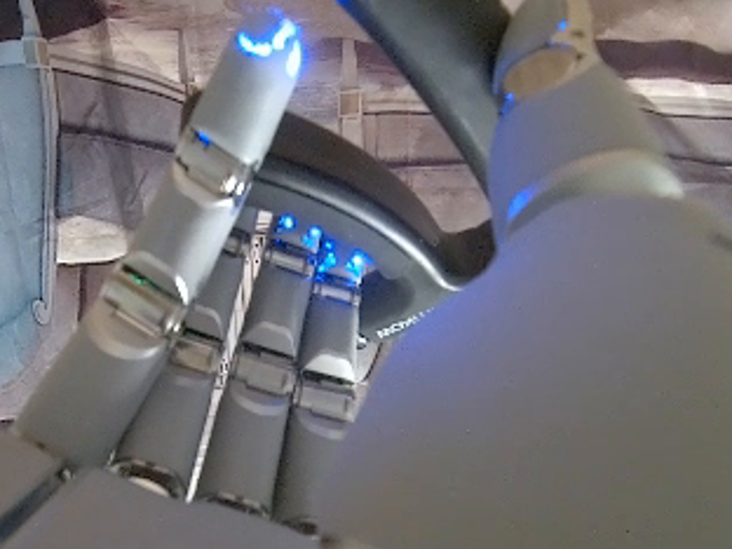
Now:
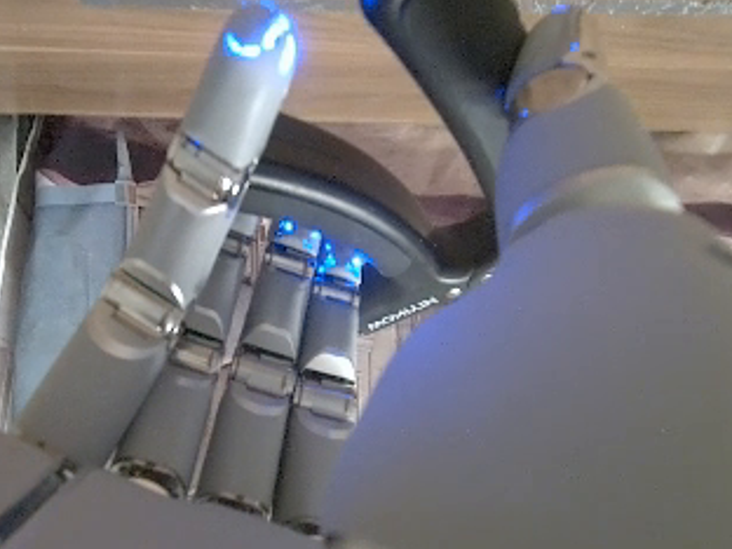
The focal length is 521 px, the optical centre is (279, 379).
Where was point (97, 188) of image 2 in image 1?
[1, 48]
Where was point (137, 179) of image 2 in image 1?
[47, 34]
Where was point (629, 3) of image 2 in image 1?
out of view
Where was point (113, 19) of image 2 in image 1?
out of view
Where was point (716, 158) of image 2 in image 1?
out of view
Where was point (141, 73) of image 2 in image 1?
out of view
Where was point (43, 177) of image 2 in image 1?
out of view
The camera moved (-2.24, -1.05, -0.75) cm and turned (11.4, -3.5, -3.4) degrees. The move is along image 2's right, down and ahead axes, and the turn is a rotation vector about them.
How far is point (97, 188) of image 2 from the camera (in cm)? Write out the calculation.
In image 1: (1, 48)
Lens distortion: small, but non-square pixels can throw off triangulation
Depth: about 62.5 cm
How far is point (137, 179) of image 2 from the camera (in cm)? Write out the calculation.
In image 1: (47, 34)
Lens distortion: small, but non-square pixels can throw off triangulation
Depth: about 64.0 cm
